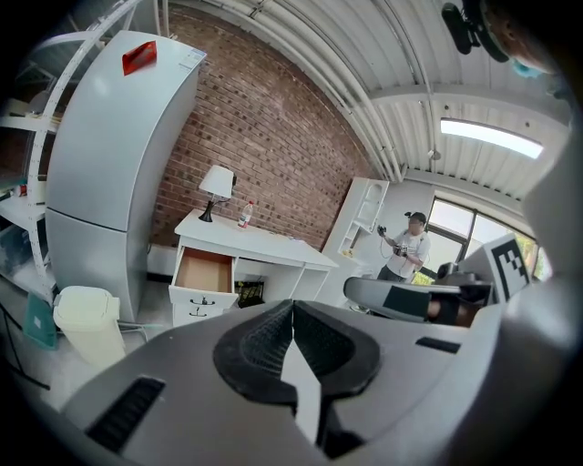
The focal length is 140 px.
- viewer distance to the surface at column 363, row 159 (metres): 2.08
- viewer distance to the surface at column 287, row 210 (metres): 1.57
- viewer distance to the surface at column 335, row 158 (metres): 1.71
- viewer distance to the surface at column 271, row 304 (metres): 0.10
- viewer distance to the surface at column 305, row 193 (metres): 1.63
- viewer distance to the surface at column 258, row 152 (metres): 1.15
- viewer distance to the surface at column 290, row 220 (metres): 1.65
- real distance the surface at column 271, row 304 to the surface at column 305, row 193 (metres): 1.64
